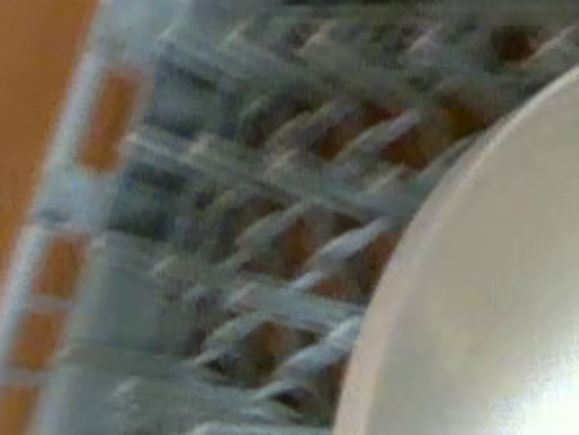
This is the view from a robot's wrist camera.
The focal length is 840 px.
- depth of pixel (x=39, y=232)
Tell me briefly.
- That's 435 mm.
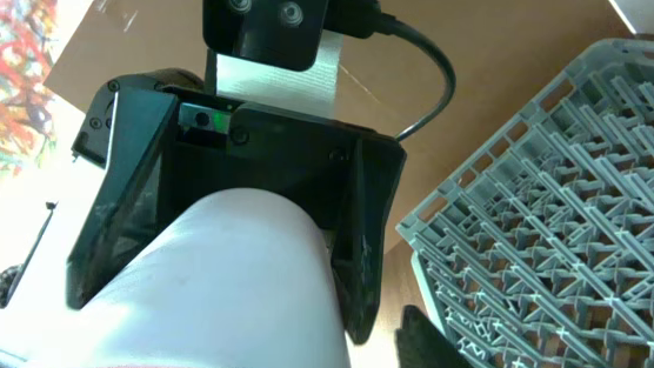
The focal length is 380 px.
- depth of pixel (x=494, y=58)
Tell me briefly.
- That's 697 mm.
